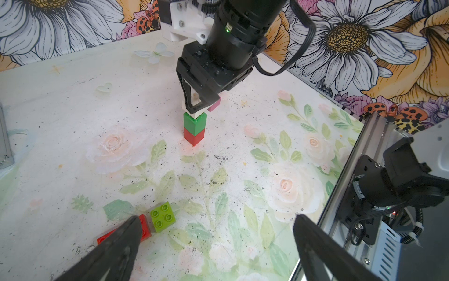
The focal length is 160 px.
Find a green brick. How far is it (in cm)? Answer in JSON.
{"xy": [195, 125], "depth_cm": 29.1}
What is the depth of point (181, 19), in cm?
21.0
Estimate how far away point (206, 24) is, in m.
0.207
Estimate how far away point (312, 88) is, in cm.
52.8
